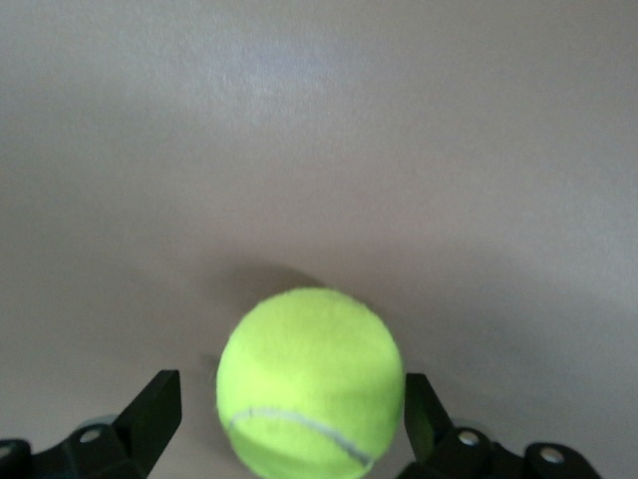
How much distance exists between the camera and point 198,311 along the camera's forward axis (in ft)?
0.558

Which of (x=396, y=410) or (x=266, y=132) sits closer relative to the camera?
(x=396, y=410)

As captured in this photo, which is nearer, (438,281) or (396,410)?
(396,410)

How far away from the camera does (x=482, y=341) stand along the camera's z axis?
0.539 feet

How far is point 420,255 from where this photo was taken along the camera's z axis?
16.0 centimetres

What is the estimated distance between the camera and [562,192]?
153 mm

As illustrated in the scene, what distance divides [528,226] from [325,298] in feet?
0.291

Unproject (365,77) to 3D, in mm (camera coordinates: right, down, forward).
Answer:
(17, -64, 151)

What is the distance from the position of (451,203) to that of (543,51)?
6.6 cm

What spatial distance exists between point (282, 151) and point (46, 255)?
0.116 m

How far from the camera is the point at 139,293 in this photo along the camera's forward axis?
6.71 inches

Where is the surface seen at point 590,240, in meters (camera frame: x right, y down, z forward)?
(0.109, 0.000, 0.155)

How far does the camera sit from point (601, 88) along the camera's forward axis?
0.481 ft

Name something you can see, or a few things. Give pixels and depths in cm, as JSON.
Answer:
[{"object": "tennis ball", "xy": [310, 381], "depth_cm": 12.0}]

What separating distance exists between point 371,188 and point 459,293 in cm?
5.8

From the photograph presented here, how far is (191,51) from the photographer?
0.154 meters

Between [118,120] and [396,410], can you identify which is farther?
[118,120]

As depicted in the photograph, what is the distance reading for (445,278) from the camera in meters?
0.161
